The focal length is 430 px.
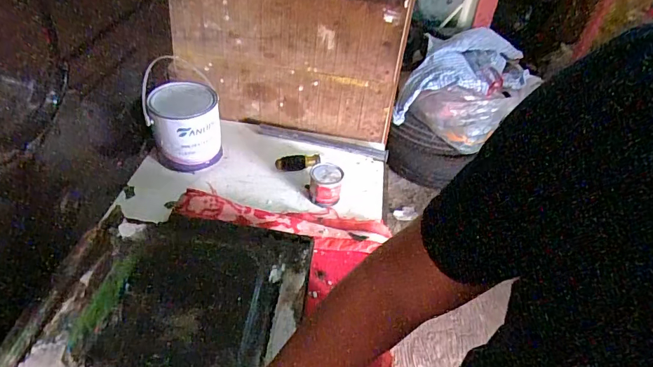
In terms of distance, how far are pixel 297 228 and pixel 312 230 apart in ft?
0.098

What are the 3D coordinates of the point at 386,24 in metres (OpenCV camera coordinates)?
(0.126, -0.337, 0.904)

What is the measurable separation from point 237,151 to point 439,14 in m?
1.762

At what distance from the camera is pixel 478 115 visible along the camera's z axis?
169.1 cm

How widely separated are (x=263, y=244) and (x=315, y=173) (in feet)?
0.746

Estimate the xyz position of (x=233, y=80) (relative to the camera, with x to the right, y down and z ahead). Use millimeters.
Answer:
(-223, -248, 1032)

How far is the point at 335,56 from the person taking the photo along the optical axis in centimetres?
96.7

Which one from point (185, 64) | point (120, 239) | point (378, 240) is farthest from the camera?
point (185, 64)

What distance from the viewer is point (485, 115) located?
1.696 metres

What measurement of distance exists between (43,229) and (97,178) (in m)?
0.223

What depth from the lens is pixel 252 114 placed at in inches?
42.68

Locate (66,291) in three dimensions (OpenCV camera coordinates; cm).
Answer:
(-38.3, 16.0, 63.1)

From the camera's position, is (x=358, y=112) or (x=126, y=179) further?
(x=358, y=112)

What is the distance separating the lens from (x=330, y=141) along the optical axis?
109.2 cm

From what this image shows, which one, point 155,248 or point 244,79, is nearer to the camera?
point 155,248

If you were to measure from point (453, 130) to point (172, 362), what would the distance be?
1414mm

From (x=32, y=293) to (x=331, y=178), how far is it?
54.8 centimetres

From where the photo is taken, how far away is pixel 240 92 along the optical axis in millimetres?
1052

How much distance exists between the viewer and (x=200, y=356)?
0.601m

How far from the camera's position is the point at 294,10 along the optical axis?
0.901 metres

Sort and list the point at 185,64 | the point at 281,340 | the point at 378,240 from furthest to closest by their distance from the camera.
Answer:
the point at 185,64, the point at 378,240, the point at 281,340

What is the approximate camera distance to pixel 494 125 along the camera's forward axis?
1709 mm

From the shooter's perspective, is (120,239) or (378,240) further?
(378,240)
